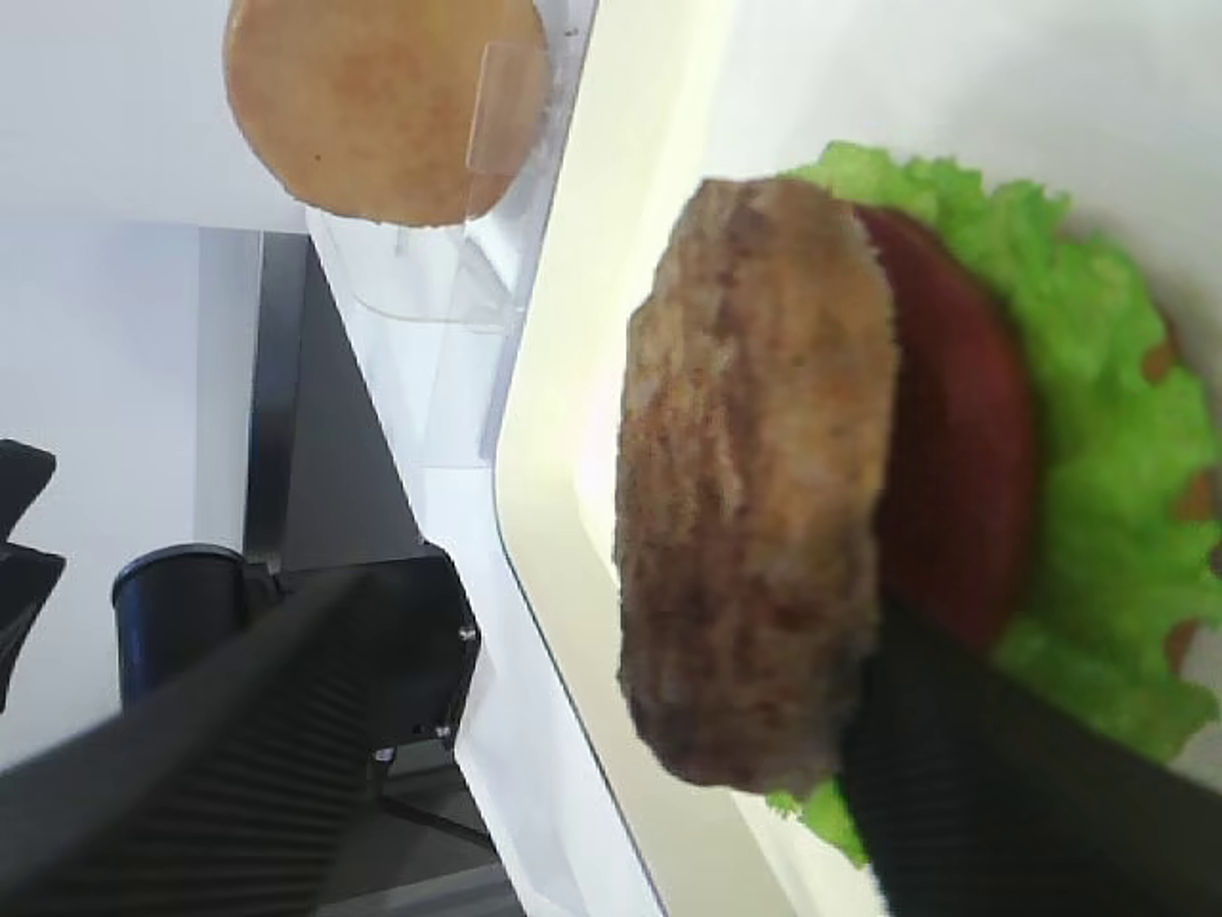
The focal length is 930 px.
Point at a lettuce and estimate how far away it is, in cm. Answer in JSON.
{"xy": [1121, 572], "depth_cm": 11.1}
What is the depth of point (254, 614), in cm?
42.9
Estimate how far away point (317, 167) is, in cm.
28.6
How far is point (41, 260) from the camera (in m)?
1.114
